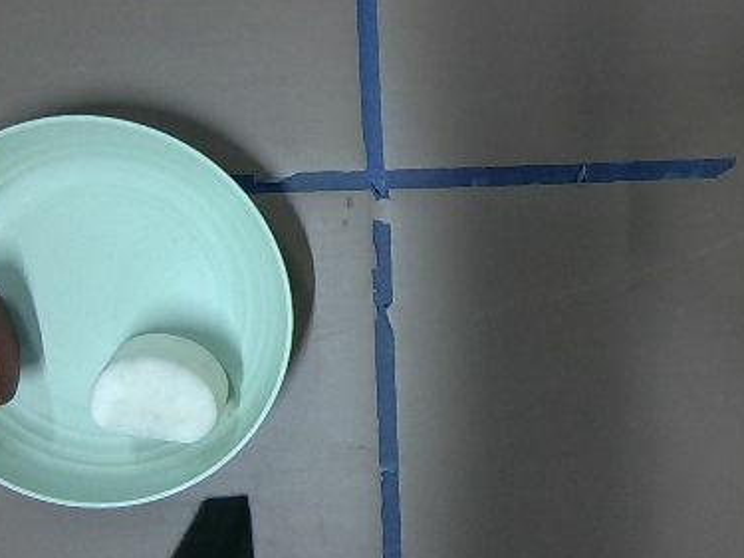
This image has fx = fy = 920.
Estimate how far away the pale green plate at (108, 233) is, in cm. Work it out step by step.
Physical size ≈ 19.8 cm
Edges: (89, 118), (89, 505)
Size in pixels = 505 - 118 = 387 px
Depth = focal length × physical size / size in pixels = 920 × 19.8 / 387 = 47.1 cm
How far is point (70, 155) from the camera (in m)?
0.463
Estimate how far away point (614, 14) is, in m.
0.466
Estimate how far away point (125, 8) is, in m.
0.460
